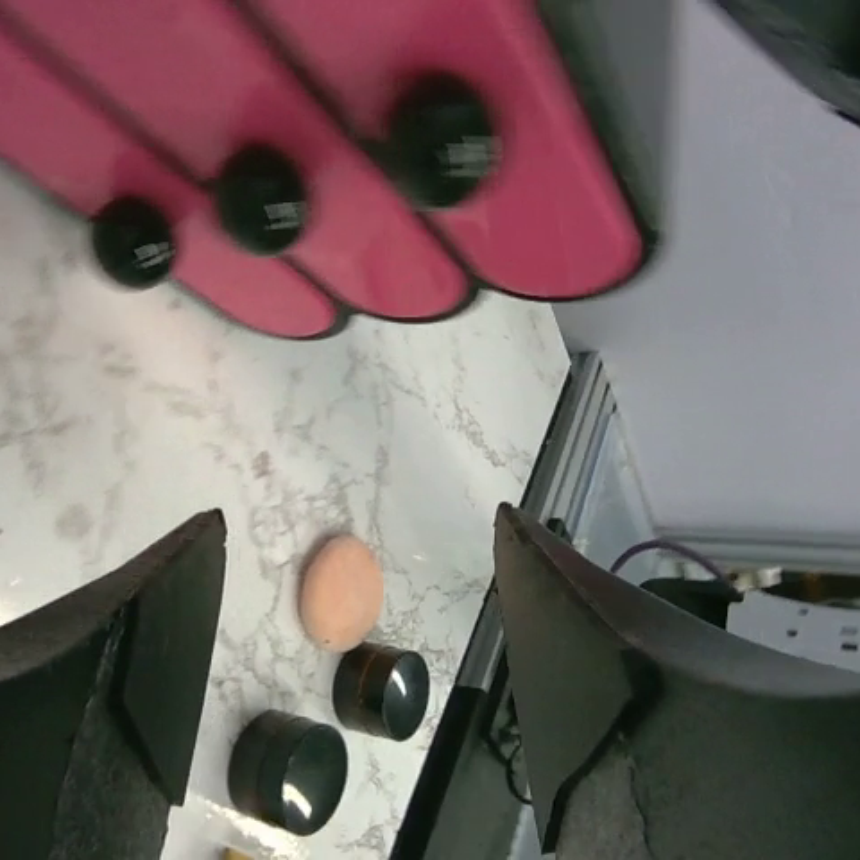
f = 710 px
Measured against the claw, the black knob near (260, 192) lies left.
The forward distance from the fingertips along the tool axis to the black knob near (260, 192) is 91 millimeters.
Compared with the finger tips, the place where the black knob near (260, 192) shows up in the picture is higher.
